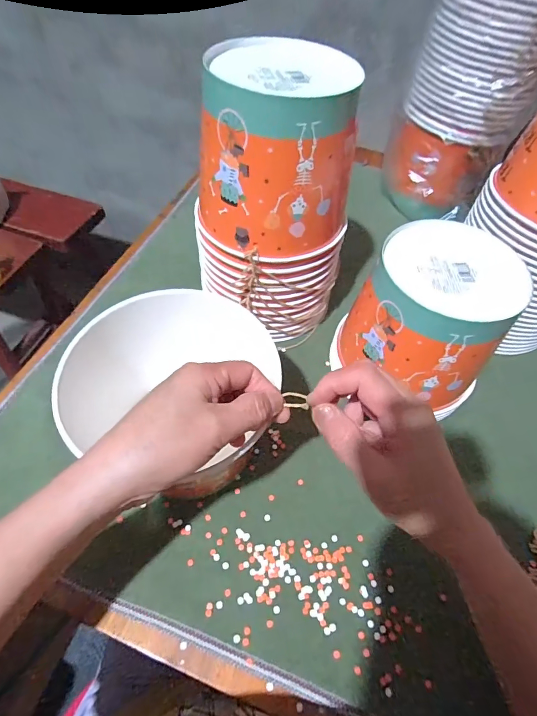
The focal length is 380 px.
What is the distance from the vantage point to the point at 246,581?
1.078 feet

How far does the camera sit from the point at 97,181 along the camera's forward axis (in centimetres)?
114.5

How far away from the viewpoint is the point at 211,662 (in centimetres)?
30.2

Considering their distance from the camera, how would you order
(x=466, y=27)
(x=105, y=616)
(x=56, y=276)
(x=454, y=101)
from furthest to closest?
(x=56, y=276)
(x=454, y=101)
(x=466, y=27)
(x=105, y=616)

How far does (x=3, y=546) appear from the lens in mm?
190

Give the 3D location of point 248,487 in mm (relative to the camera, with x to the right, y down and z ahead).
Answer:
(-20, 128, 375)

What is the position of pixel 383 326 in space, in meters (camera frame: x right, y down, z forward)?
(0.106, -0.029, 0.348)

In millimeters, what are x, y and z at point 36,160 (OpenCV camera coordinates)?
(-704, -601, 1148)

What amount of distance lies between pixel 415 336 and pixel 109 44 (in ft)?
3.373

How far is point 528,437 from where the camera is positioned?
0.428m

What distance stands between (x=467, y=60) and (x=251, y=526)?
23.45 inches

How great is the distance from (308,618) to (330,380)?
0.709 feet

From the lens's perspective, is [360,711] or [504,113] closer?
[360,711]

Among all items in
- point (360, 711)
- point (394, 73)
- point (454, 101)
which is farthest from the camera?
point (394, 73)

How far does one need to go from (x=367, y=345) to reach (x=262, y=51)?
11.28 inches

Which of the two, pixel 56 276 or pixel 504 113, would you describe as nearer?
pixel 504 113

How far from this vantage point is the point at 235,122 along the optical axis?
0.293m

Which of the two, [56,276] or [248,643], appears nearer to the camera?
[248,643]

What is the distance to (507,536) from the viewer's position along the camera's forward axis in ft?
1.197

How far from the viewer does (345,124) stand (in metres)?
0.309

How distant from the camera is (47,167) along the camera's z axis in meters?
1.167

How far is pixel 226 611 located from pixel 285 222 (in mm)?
341

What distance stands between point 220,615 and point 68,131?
125.8cm
